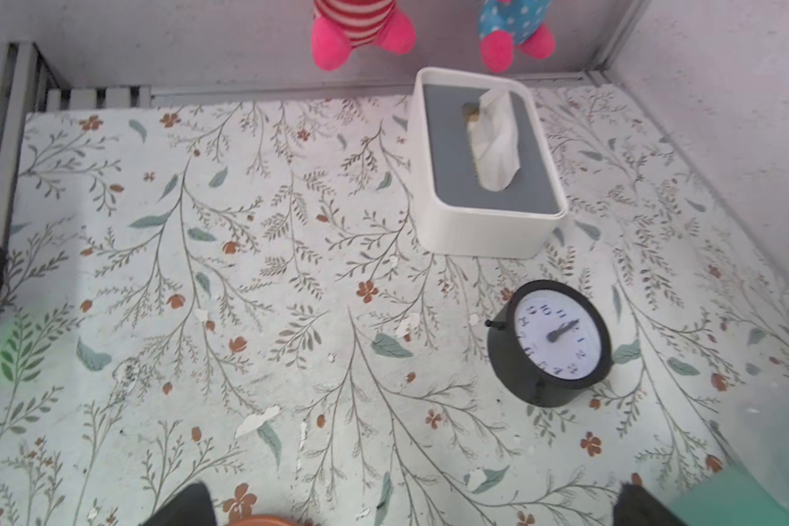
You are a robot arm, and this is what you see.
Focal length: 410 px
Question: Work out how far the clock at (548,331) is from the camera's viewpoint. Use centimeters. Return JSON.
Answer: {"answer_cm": 32.3}

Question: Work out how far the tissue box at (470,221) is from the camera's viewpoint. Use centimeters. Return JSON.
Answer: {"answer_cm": 34.2}

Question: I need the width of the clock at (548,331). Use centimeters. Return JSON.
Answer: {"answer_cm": 9.6}

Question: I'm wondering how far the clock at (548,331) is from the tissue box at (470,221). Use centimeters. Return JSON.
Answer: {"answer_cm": 10.3}

